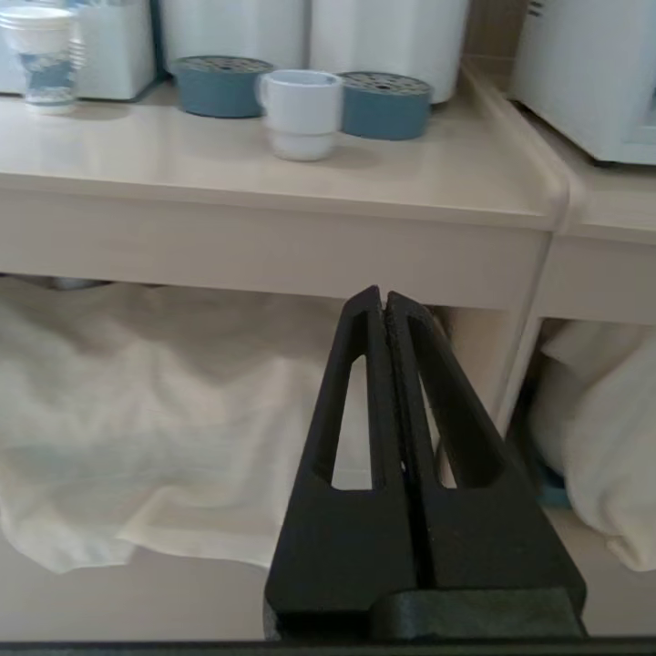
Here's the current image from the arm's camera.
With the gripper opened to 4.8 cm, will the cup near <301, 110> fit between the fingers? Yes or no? no
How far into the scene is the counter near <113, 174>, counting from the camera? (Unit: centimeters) 53 cm
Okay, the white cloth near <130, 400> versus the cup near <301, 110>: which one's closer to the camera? the cup
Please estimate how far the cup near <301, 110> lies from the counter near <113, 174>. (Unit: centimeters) 18 cm
